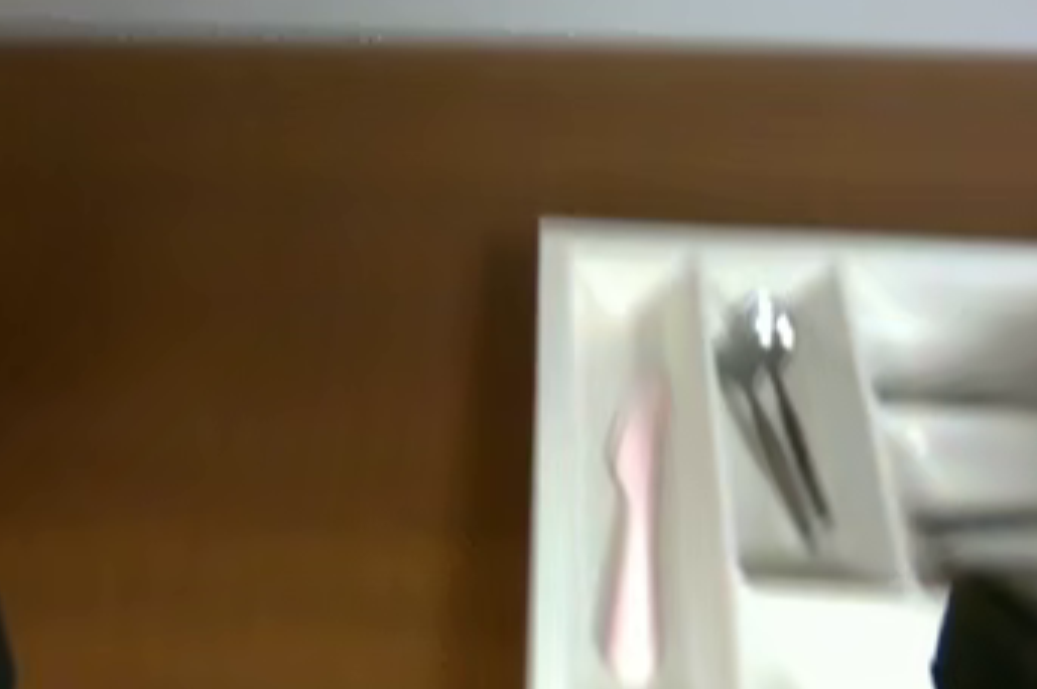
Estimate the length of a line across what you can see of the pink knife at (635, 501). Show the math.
Physical size ≈ 16.3 cm
Edges: (630, 687), (638, 391)
Size in pixels = √((638 − 630)² + (687 − 391)²) = 296 px
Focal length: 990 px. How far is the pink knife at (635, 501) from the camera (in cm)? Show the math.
Depth = focal length × physical size / size in pixels = 990 × 16.3 / 296 = 54.5 cm
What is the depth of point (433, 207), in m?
0.667
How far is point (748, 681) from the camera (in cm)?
42.2
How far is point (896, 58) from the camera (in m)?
0.770
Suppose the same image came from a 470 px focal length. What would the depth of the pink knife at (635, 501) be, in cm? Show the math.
Depth = focal length × physical size / size in pixels = 470 × 16.3 / 296 = 25.9 cm
